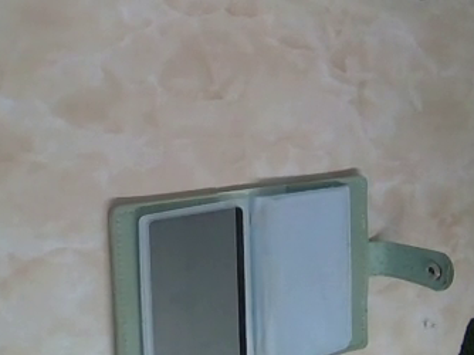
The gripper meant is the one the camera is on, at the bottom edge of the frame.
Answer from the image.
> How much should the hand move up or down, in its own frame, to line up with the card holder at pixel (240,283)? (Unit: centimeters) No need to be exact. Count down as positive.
12
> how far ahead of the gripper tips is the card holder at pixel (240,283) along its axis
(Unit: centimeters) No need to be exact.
16
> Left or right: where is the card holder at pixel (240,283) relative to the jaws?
right
